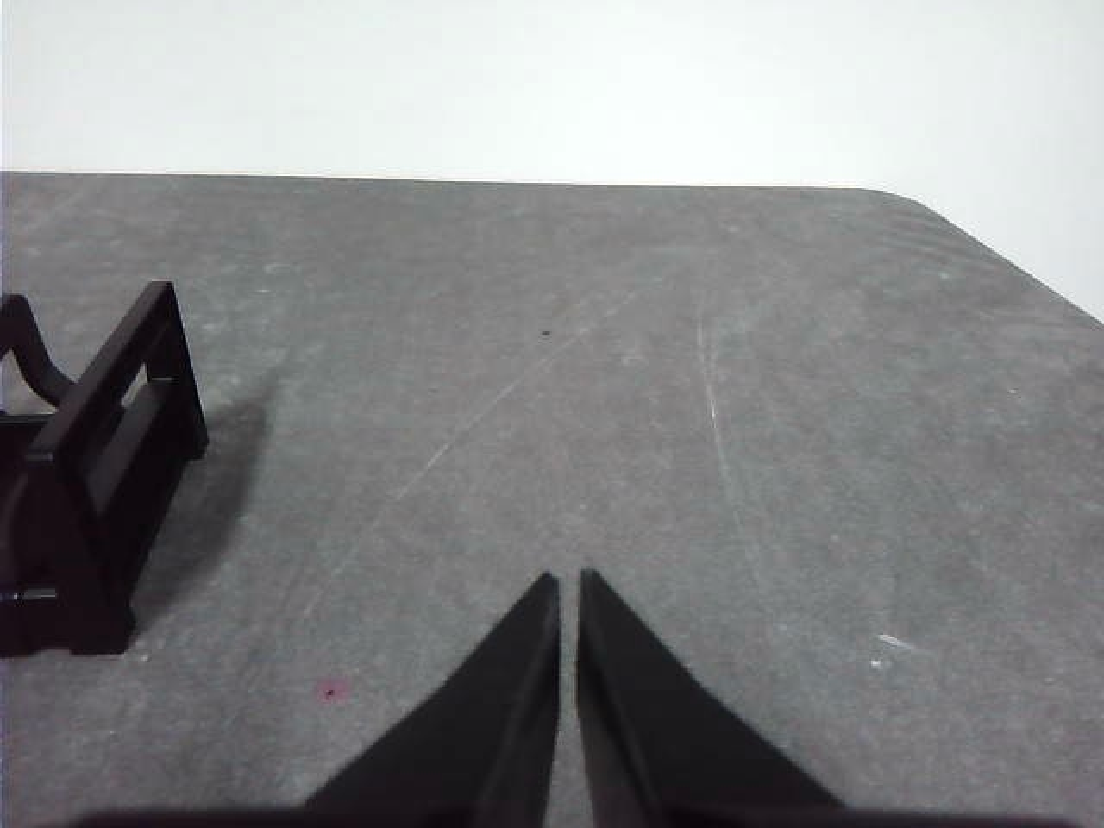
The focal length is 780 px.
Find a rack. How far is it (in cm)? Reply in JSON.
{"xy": [87, 485], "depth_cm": 23.1}
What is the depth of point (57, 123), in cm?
62.7
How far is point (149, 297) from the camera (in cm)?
29.6
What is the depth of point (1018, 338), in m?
0.491
